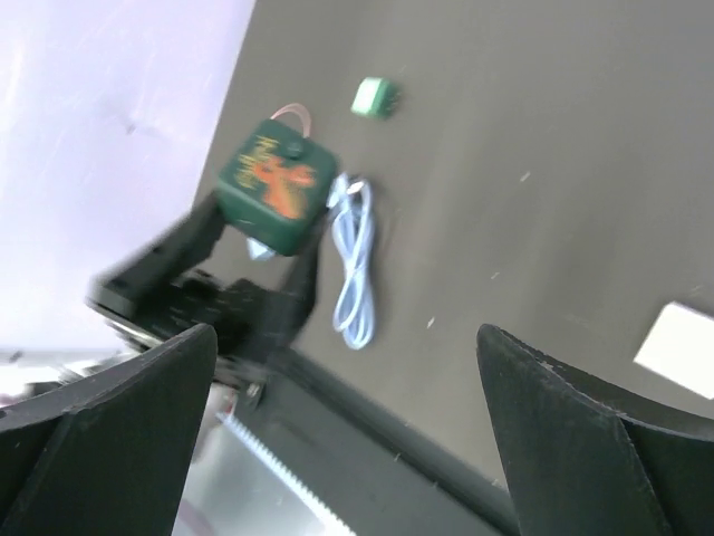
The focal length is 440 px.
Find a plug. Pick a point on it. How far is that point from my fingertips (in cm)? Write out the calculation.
Where the fingertips would meet: pixel (346, 331), depth: about 14.9 cm
Plug: pixel (376, 98), depth: about 54.9 cm
Forward = object depth - fingertip depth = 54.9 - 14.9 = 40.0 cm
Right of the fingertips: about 2.8 cm
Down from the fingertips: about -23.8 cm
Straight-line distance = sqrt(forward^2 + right^2 + down^2) = sqrt(40.0^2 + 2.8^2 + (-23.8)^2) = 46.6 cm
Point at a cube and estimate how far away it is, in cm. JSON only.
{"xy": [277, 187], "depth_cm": 24.8}
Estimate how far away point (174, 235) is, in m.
0.266
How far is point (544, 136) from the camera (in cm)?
44.5
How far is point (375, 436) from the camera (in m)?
0.526
